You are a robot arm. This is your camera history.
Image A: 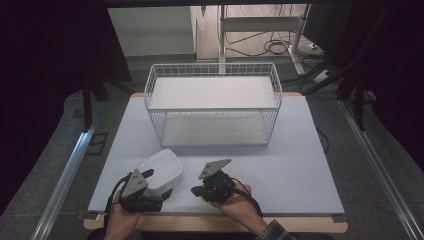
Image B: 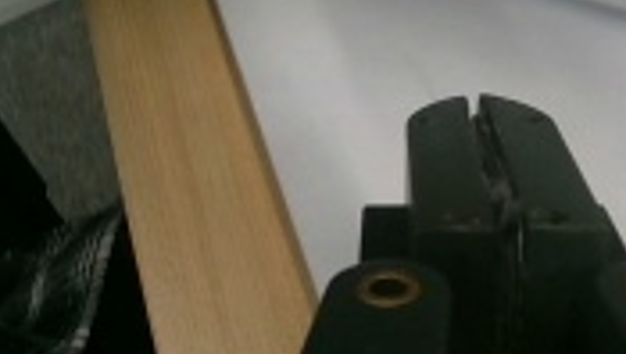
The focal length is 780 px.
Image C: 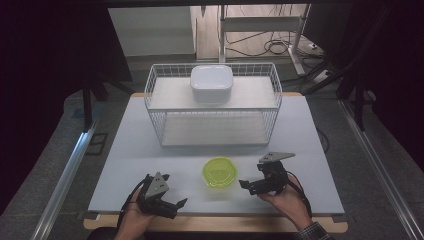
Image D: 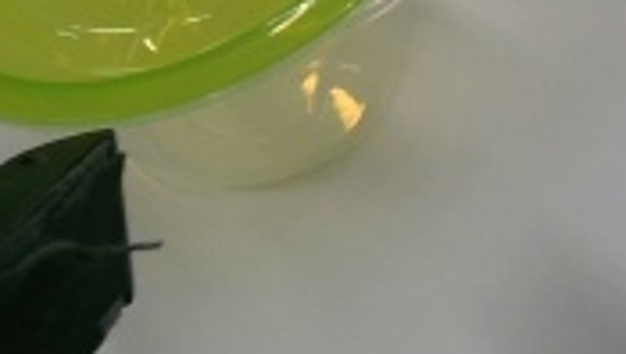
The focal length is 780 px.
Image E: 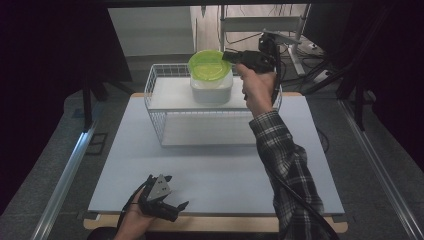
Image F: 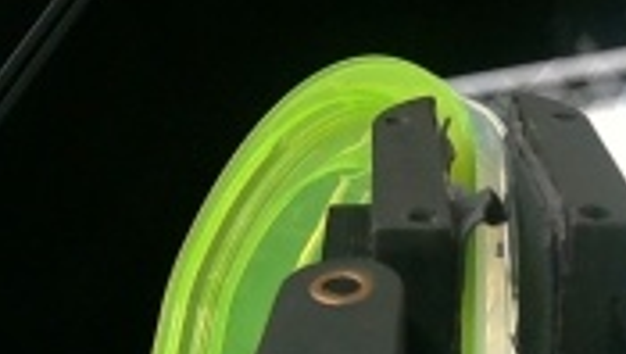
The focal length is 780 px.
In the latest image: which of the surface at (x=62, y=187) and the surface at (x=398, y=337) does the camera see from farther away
the surface at (x=62, y=187)
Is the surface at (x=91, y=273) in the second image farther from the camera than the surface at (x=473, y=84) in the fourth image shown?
yes
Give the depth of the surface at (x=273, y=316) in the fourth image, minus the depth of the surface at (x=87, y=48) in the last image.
-0.947 m
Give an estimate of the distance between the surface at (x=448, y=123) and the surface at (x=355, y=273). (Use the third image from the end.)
0.039 m
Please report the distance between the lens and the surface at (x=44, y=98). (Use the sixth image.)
1.093 m
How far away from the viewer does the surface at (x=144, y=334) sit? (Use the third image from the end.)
0.174 m
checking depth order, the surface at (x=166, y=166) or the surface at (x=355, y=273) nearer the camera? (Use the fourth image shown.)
the surface at (x=355, y=273)
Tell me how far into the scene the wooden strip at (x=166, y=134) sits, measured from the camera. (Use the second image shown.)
0.236 m
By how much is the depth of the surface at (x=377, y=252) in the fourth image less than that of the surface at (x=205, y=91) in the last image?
1.023 m
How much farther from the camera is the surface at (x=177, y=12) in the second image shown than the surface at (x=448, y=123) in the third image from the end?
0.084 m
